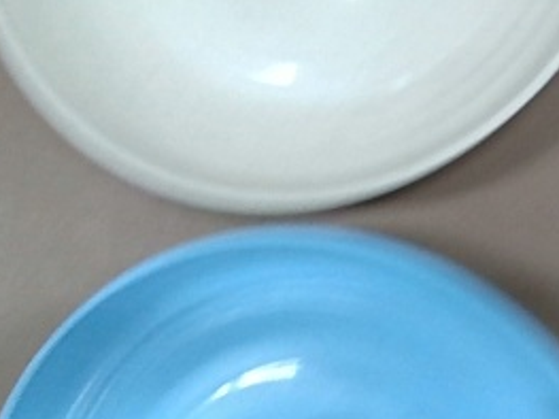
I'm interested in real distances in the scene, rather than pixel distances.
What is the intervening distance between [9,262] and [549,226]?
0.597 ft

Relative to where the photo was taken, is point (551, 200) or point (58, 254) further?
point (58, 254)

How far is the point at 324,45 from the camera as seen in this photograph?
10.03 inches

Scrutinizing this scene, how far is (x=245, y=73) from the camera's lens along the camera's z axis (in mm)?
264

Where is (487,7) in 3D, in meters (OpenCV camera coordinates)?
(0.060, -0.059, 0.233)

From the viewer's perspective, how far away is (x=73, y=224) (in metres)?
0.29

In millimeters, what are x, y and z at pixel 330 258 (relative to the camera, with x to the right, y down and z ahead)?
(15, 14, 235)

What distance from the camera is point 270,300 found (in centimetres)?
24.9

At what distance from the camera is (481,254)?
231 mm

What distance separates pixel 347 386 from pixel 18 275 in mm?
123

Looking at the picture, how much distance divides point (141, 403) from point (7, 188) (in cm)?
9.1

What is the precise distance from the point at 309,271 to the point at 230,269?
23mm

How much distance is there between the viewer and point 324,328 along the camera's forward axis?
0.25 metres

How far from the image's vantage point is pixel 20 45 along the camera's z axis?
0.926ft

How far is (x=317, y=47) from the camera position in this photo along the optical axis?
25.5 cm

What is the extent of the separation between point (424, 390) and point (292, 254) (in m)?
0.06

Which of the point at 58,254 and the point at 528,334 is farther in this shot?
the point at 58,254

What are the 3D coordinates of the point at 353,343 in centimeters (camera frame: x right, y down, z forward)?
(2.2, 4.0, 24.3)

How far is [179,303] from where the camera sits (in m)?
0.25

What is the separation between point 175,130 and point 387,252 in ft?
0.27
